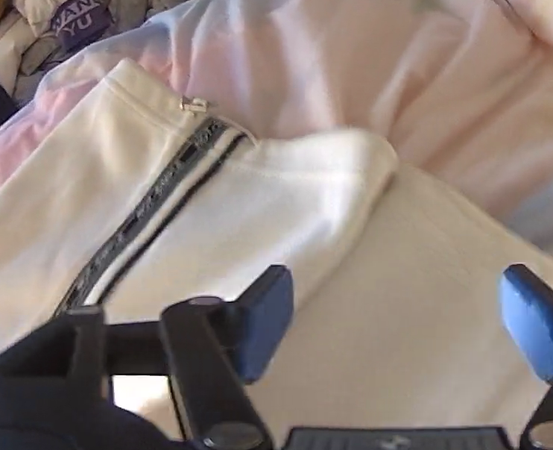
### How far is the spot at (x=252, y=131) from the pastel duvet at (x=538, y=41)? Tell me briefly.
Close to 0.202 meters.

### What distance separates the pastel duvet at (x=538, y=41) from the camera? Answer in a sentence.
The pastel duvet at (x=538, y=41) sits about 0.330 meters away.

### How far is the spot at (x=421, y=75) from me, looking through this camera? Tell me briefly.
0.305 meters.

### How far back from the lens is the spot at (x=199, y=45)? Answer in a sentence.
I'd say 0.387 meters.

### Need to know how much deeper the spot at (x=138, y=148) is than the spot at (x=355, y=166). Answer in a sentence.
The spot at (x=138, y=148) is farther by 0.092 meters.

